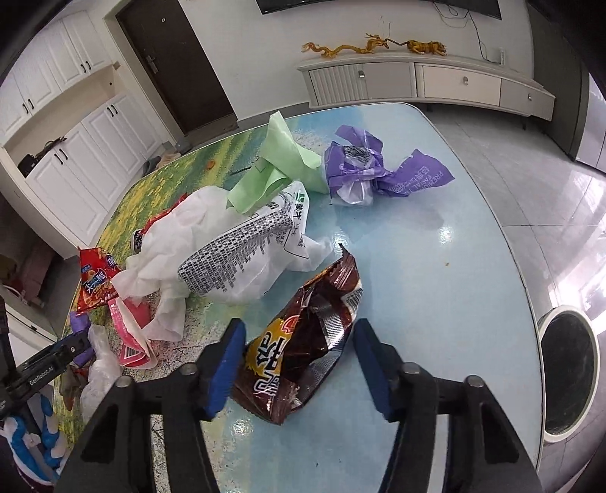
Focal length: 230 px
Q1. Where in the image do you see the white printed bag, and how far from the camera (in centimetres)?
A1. column 242, row 261, 11.7 centimetres

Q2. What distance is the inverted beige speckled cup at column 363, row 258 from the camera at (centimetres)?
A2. I can't see the inverted beige speckled cup here.

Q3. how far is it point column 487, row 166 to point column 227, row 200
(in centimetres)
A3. around 115.6 centimetres

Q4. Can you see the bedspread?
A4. no

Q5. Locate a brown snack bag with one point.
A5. column 303, row 341

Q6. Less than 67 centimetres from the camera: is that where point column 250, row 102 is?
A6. no

